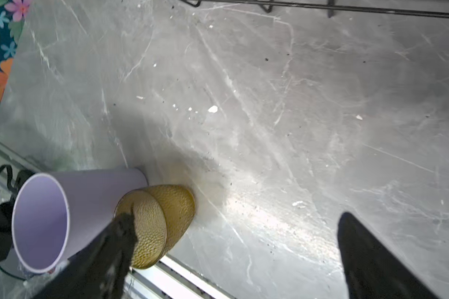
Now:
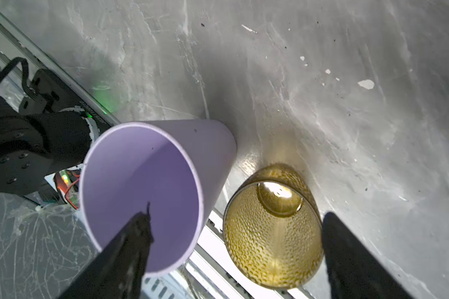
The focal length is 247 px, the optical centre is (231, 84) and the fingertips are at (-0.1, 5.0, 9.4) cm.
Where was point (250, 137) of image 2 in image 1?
[154, 172]
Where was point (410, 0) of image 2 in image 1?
[223, 48]
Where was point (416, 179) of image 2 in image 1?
[257, 165]
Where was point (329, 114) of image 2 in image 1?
[197, 138]
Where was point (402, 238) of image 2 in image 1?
[261, 213]
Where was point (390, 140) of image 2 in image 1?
[235, 142]
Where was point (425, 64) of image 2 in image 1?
[241, 84]
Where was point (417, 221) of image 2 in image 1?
[267, 196]
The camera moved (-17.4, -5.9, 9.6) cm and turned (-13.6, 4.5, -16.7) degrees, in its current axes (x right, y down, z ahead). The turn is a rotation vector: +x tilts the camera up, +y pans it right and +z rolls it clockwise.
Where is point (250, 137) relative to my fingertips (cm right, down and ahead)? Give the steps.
Same point in image 1: (154, 172)
Lens distortion: small
With the camera's turn undone = (154, 172) rotated by (13.6, -4.5, 16.7) degrees = (123, 85)
Disparity in x = 123 - 250 = -127 px
Pixels from centre = 123 - 231 = -108 px
Depth = (focal length * move right - pixels from centre * move ahead) / disparity = (247 * (-17.4) - (-108) * 9.6) / (-127) = (-4297.8 - (-1036.8)) / (-127) = -3261 / (-127) = 25.7 cm
Right of the camera ~ 2.0 cm
Down from the camera ~ 5.2 cm
From the fingertips = (right, down, depth) - fingertips = (2.0, 5.2, 25.7) - (-0.1, 5.0, 9.4) = (2.1, 0.2, 16.3) cm
If I closed now, would that point be between the fingertips? no
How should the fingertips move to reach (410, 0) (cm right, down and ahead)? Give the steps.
Same point in image 1: (223, 48)
Lens distortion: small
With the camera's turn undone = (223, 48) rotated by (13.6, -4.5, 16.7) degrees = (223, -19)
Disparity in x = 223 - 410 = -187 px
Pixels from centre = 223 - 231 = -8 px
Depth = (focal length * move right - pixels from centre * move ahead) / disparity = (247 * (-17.4) - (-8) * 9.6) / (-187) = (-4297.8 - (-76.8)) / (-187) = -4221 / (-187) = 22.6 cm
Right of the camera ~ 16.3 cm
Down from the camera ~ -7.2 cm
From the fingertips = (right, down, depth) - fingertips = (16.3, -7.2, 22.6) - (-0.1, 5.0, 9.4) = (16.4, -12.2, 13.2) cm
If I closed now, would that point be between the fingertips? no
